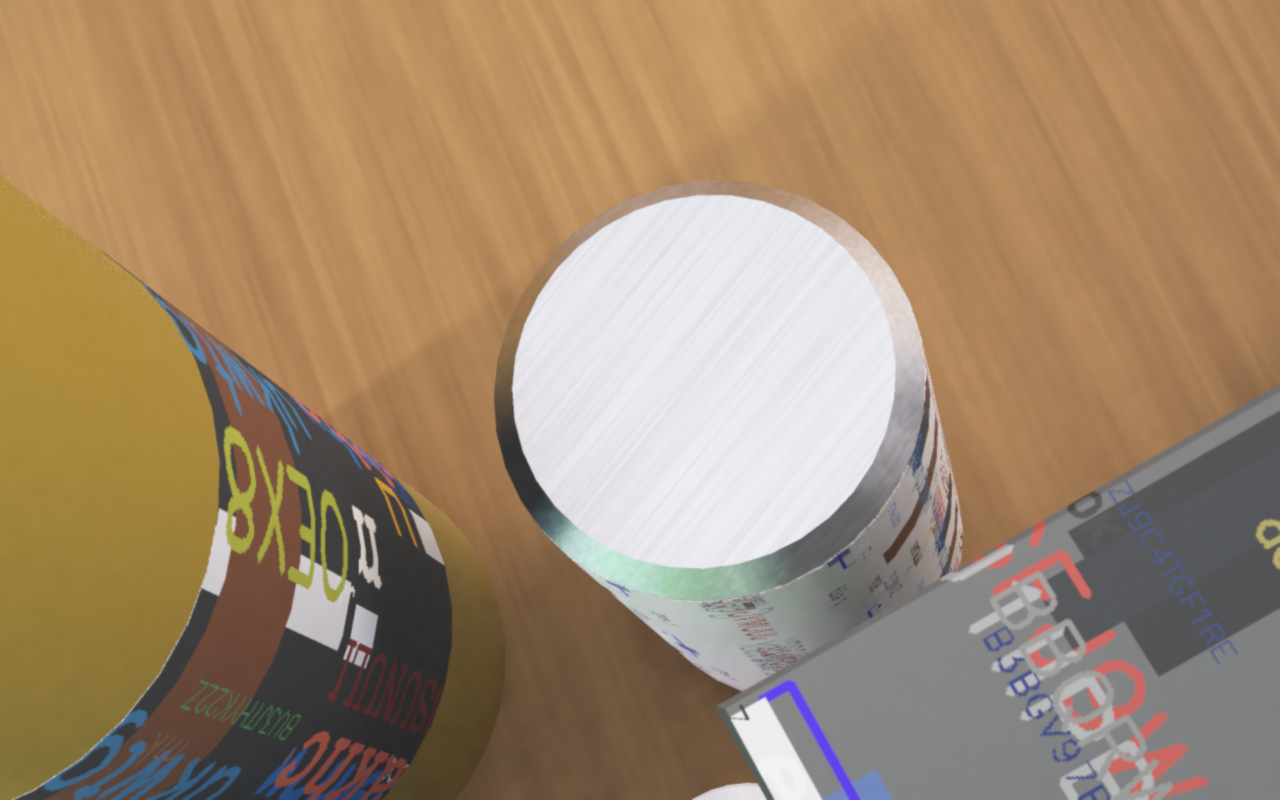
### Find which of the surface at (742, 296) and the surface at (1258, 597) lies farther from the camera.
surface at (742, 296)

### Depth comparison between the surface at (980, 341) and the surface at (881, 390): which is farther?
surface at (980, 341)

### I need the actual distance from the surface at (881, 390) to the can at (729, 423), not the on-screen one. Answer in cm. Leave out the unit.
2.3

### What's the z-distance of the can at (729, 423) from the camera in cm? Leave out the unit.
31.3

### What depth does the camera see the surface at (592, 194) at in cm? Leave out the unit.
46.0

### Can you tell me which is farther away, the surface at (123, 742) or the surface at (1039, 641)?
surface at (123, 742)

